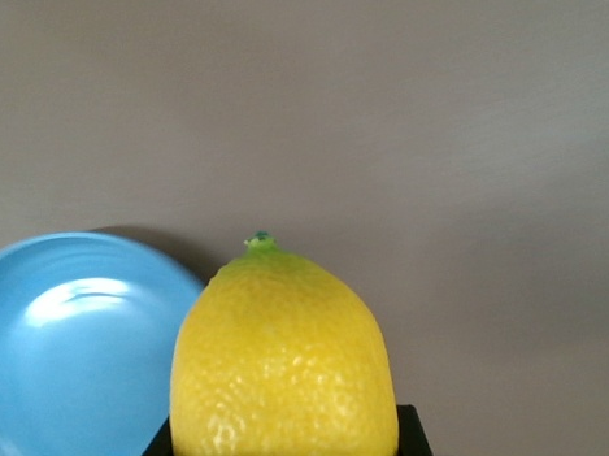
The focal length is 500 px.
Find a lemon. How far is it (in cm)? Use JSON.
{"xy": [282, 415], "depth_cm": 10.9}
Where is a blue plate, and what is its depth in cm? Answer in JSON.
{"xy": [46, 365], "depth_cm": 31.0}
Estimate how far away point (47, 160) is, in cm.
30.8
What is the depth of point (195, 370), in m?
0.119
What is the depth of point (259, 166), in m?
0.300
